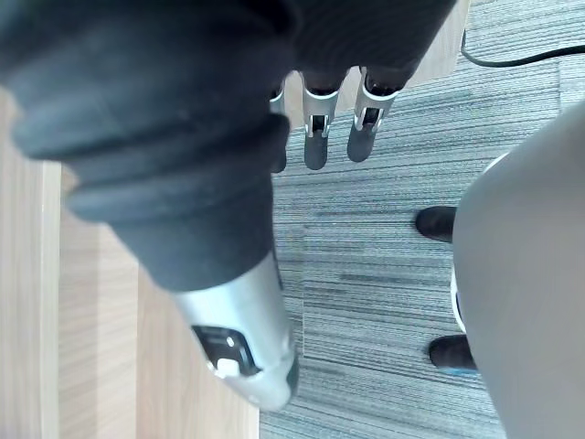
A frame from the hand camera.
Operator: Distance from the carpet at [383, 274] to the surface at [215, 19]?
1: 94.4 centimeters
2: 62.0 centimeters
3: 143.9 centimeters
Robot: 2
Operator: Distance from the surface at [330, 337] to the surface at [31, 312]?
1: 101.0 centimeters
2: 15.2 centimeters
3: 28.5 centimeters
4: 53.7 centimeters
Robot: 4
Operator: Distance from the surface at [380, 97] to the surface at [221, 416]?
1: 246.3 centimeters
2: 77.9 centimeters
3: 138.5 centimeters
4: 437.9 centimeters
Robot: 2
